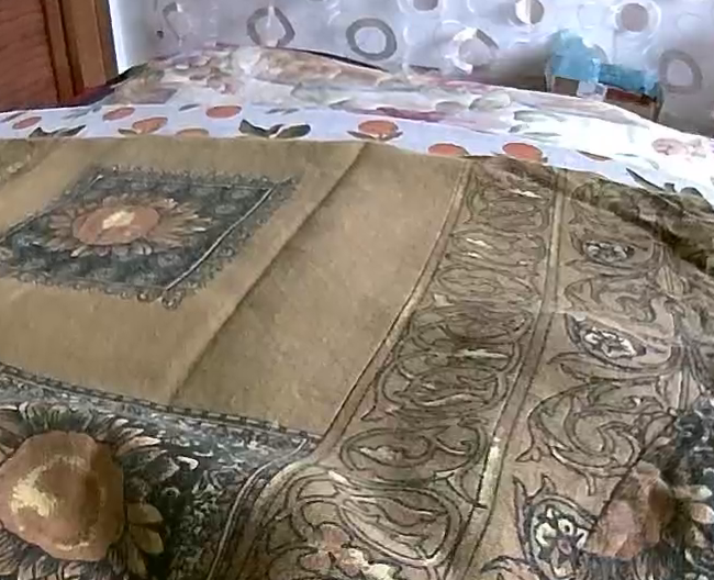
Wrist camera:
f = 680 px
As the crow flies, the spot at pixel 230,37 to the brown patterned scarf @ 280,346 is two hundred seventeen centimetres.
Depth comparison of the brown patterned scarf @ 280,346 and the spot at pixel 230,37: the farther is the spot at pixel 230,37.
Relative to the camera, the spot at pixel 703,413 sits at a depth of eighteen centimetres.
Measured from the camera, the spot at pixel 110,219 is twenty-seven centimetres away.
